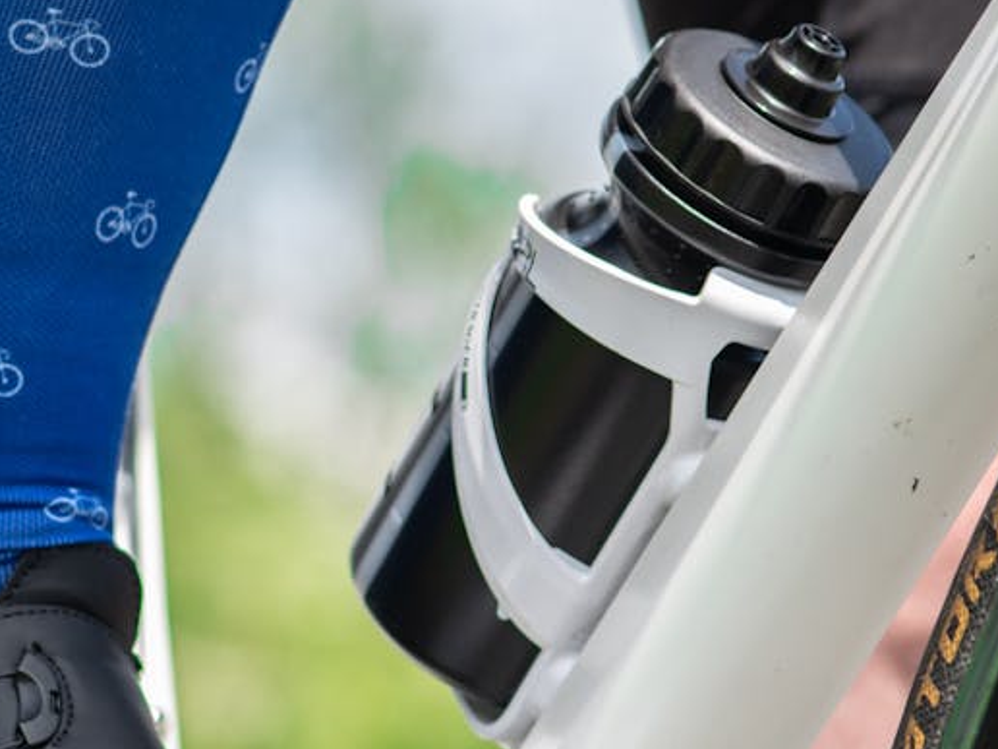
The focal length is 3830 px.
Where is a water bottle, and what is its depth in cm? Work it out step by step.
Pixel: (612, 362)
Edge pixels: (428, 664), (809, 26)
Size in pixels = √((809 - 428)² + (664 - 26)²) = 743 px
Actual size ≈ 17.0 cm
Depth = focal length × actual size / size in pixels = 3830 × 17.0 / 743 = 87.6 cm
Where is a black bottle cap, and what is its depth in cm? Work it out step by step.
Pixel: (743, 153)
Edge pixels: (612, 177), (880, 132)
Size in pixels = √((880 - 612)² + (177 - 132)²) = 272 px
Actual size ≈ 6.2 cm
Depth = focal length × actual size / size in pixels = 3830 × 6.2 / 272 = 87.3 cm
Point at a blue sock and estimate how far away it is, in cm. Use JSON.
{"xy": [49, 126], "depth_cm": 87.2}
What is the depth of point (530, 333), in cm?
89.2
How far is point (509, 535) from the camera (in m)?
0.889
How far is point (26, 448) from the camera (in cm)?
90.6
